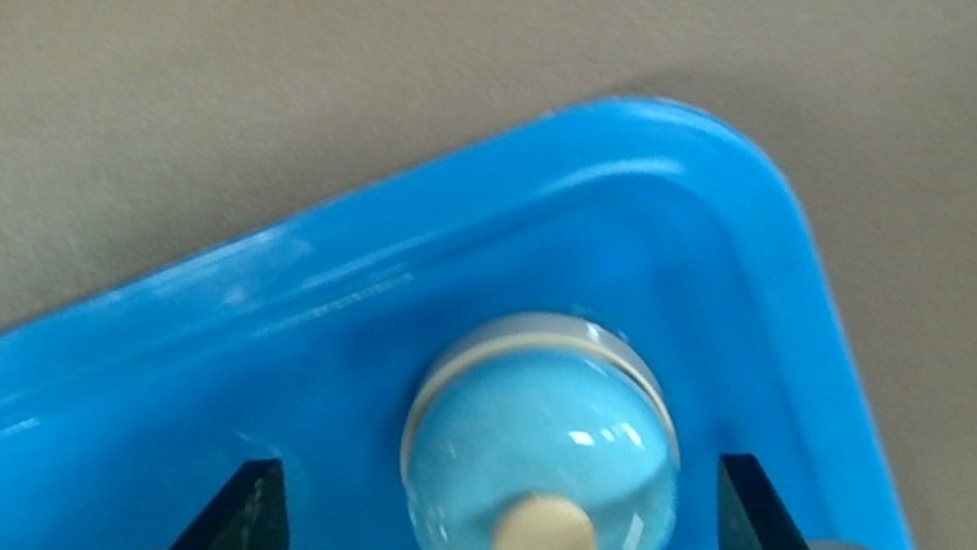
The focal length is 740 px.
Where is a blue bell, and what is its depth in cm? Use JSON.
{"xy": [544, 463], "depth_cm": 14.2}
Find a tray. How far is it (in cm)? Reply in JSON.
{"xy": [225, 313], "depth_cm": 14.4}
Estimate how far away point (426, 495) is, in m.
0.15
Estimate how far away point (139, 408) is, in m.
0.18
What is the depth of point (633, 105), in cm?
13.8
